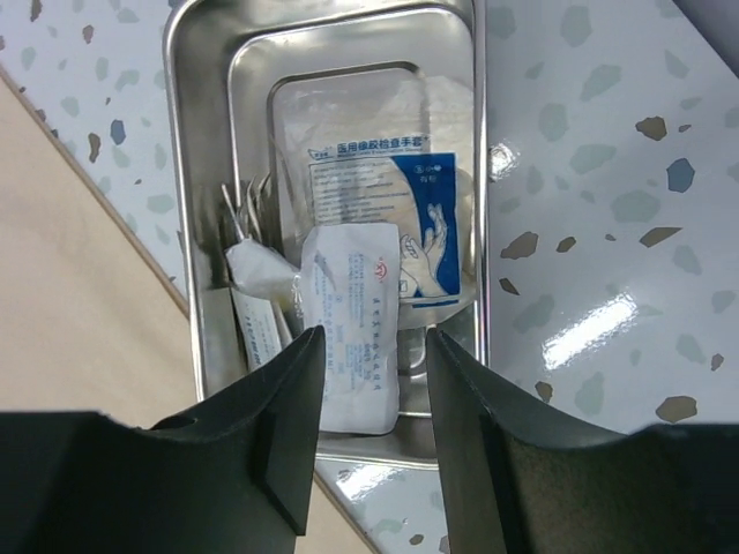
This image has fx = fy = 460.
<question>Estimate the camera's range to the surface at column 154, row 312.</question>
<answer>approx. 11.9 inches</answer>
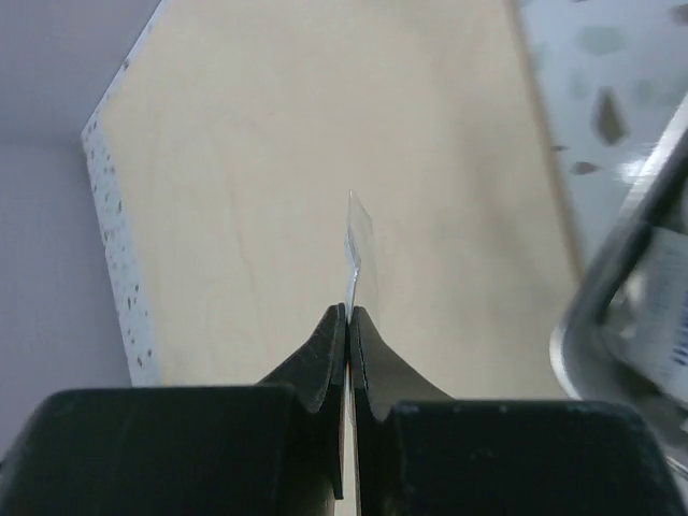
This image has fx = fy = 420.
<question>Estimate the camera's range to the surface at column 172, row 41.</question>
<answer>approx. 18.3 inches</answer>
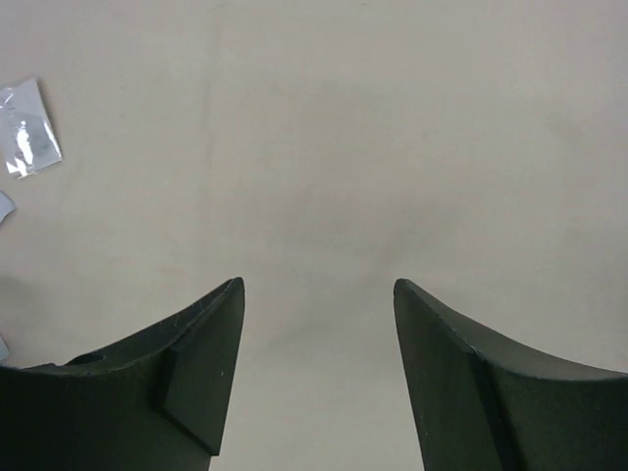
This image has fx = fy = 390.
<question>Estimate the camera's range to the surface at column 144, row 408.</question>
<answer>approx. 2.7 inches</answer>
